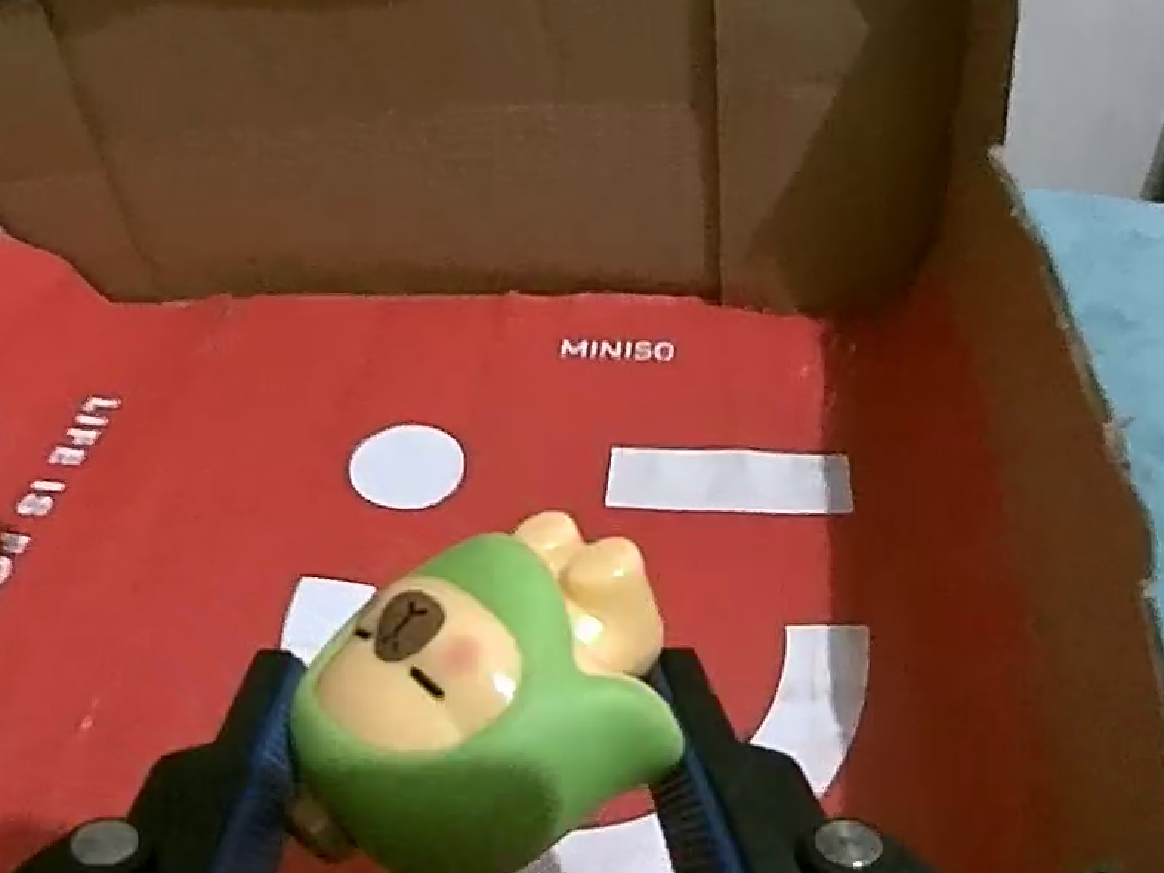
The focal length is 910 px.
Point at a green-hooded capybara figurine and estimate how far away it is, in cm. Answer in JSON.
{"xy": [481, 700], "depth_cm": 9.2}
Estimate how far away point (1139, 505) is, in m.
0.111
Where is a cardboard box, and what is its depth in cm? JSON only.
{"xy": [728, 86], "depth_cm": 22.8}
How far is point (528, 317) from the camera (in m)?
0.290
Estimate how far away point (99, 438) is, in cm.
28.5
